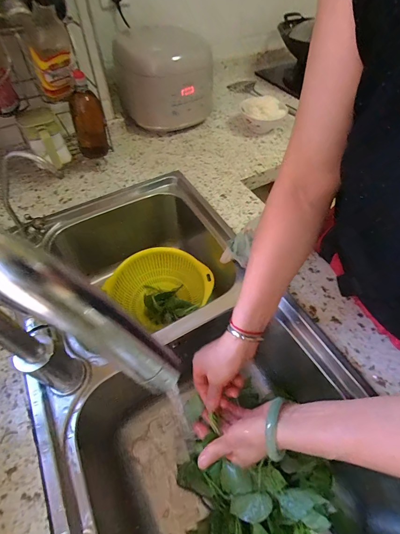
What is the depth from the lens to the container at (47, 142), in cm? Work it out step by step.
Edge pixels: (27, 109), (61, 169)
Real size across the view ≈ 14.8 cm
Size in the image = √((61 - 27)² + (169 - 109)²) = 69 px
Focal length ≈ 290 px
Depth = focal length × real size / size in the image = 290 × 14.8 / 69 = 62.2 cm
